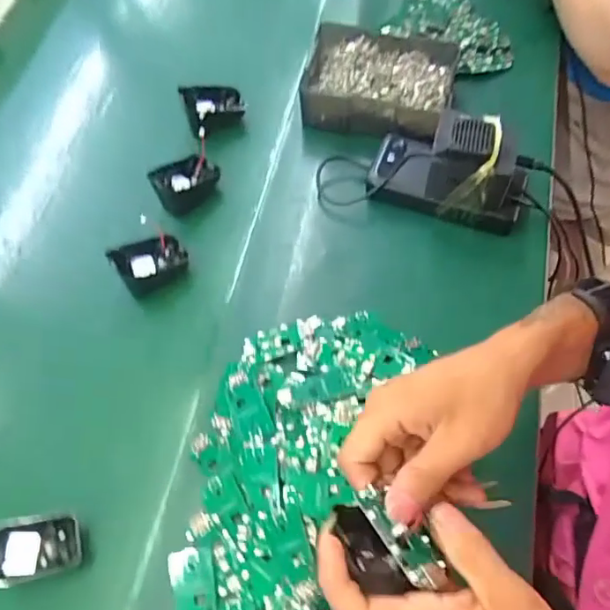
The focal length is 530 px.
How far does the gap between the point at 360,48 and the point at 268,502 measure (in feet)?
1.697

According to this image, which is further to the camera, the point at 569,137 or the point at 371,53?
the point at 569,137

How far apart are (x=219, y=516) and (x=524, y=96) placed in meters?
0.603

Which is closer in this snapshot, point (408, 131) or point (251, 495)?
point (251, 495)

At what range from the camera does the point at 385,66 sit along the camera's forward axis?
659 millimetres

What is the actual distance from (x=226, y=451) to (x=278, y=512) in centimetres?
7.4

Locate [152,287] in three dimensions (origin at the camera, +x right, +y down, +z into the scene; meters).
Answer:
(-0.142, -0.009, 0.536)

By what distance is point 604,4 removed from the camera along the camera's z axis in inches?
25.45

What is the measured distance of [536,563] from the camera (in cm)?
45.2

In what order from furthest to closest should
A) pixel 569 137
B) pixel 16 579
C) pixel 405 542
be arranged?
pixel 569 137 → pixel 16 579 → pixel 405 542

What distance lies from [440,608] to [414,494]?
0.060 metres

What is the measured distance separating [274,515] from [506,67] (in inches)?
23.51

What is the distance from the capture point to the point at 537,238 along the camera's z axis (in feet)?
1.873

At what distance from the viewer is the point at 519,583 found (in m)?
0.238

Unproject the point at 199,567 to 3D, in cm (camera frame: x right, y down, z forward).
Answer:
(-8.1, 20.3, 38.7)

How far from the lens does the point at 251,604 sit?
0.364 meters

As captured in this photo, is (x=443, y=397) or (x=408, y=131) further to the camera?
(x=408, y=131)

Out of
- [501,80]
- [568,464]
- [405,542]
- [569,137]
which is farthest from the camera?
[569,137]

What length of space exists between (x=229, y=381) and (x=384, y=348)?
137 mm

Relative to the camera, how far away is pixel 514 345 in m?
0.306

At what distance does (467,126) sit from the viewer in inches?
20.36

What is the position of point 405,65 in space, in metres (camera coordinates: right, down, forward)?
(0.115, -0.255, 0.651)

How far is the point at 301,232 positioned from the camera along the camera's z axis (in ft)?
1.877
